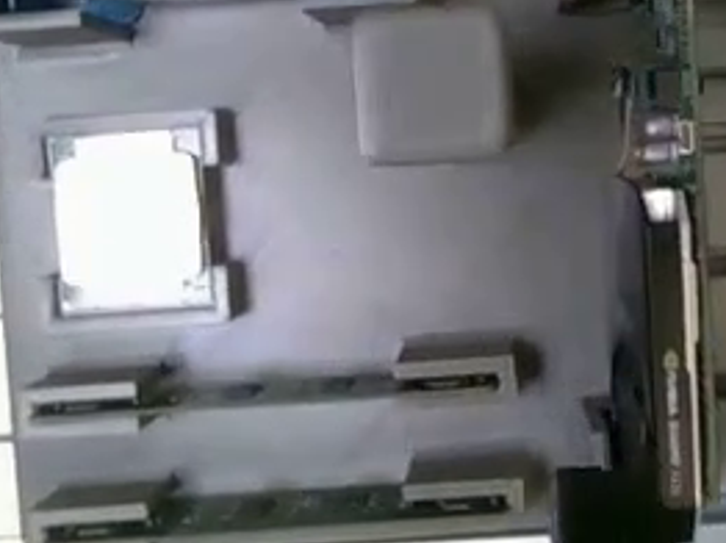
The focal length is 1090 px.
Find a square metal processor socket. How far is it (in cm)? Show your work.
Position in the image: (131, 189)
Edges: (132, 121), (141, 315)
Size in the image = √((141 - 132)² + (315 - 121)²) = 194 px
Physical size ≈ 5.8 cm
Distance = focal length · physical size / size in the image = 1090 · 5.8 / 194 = 32.6 cm
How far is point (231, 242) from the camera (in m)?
0.337
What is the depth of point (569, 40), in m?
0.336
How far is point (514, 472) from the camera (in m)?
0.326
